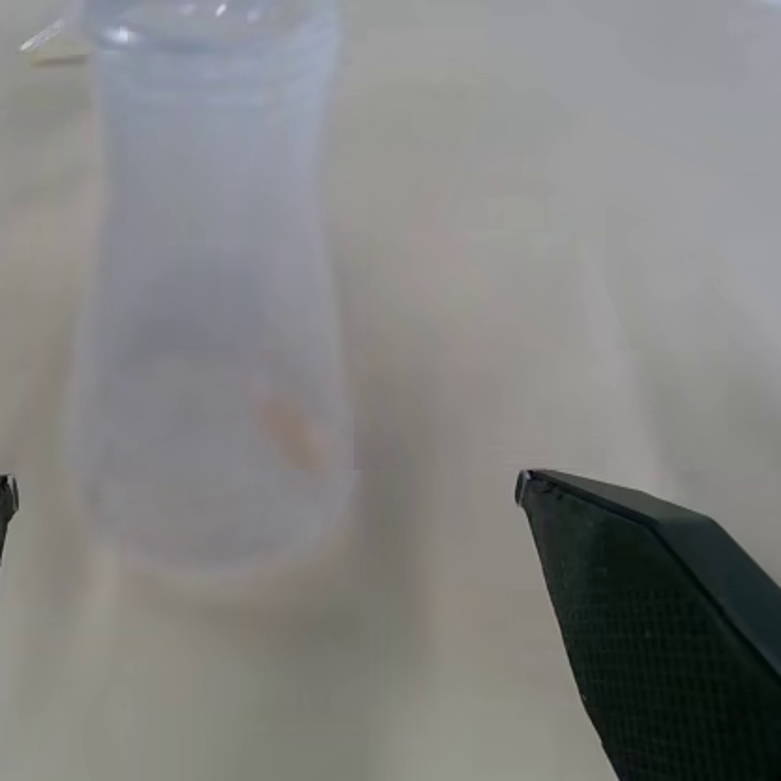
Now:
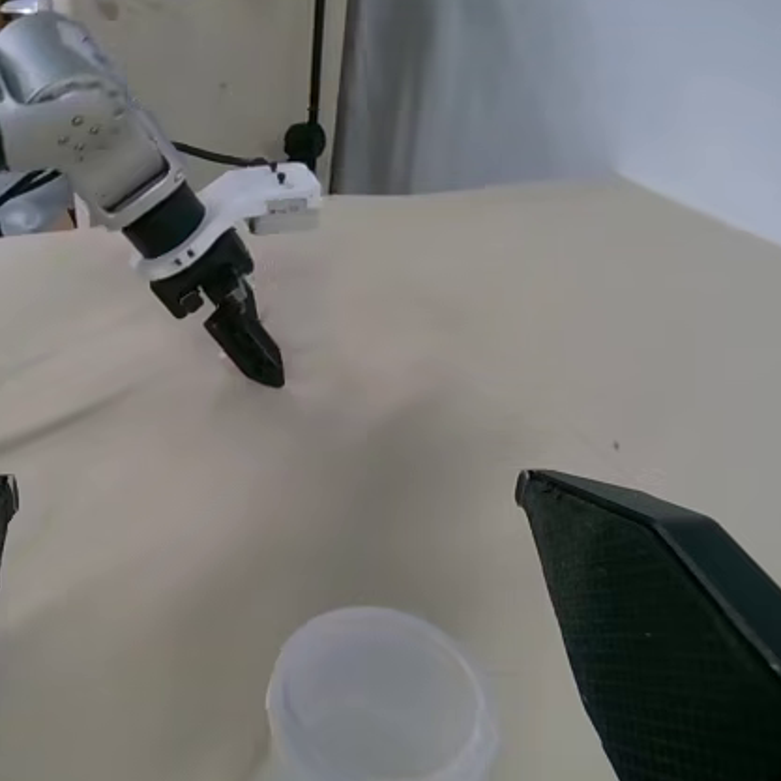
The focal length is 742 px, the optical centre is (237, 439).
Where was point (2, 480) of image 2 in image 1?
on the gripper
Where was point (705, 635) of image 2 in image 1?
on the gripper
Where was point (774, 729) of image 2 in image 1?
on the gripper
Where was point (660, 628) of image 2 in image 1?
on the gripper
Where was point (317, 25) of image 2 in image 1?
out of view
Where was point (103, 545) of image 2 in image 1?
out of view
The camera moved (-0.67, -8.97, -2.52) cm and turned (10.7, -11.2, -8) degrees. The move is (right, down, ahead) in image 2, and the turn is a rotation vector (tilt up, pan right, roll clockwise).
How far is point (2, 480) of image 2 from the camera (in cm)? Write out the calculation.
Same point in image 1: it moves with the camera, so can't triangulate
Estimated depth ≈ 10.2 cm
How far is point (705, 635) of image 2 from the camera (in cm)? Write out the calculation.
Same point in image 1: it moves with the camera, so can't triangulate
Estimated depth ≈ 6.5 cm
